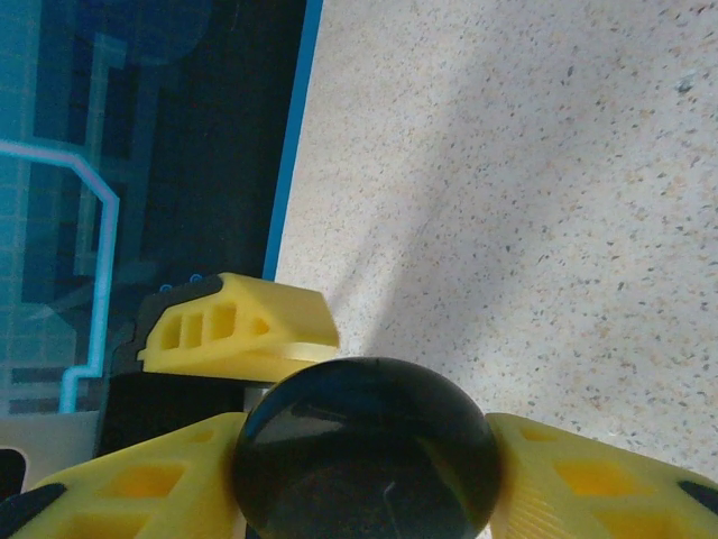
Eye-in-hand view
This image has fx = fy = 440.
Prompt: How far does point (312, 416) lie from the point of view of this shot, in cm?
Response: That's 6.9 cm.

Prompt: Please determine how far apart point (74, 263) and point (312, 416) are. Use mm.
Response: Around 613 mm.

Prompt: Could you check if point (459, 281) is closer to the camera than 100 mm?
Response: Nope.

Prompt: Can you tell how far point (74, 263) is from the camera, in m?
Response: About 0.563 m.

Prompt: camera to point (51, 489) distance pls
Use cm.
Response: Close to 6.3 cm.

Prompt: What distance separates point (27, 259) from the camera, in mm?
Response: It's roughly 537 mm from the lens.

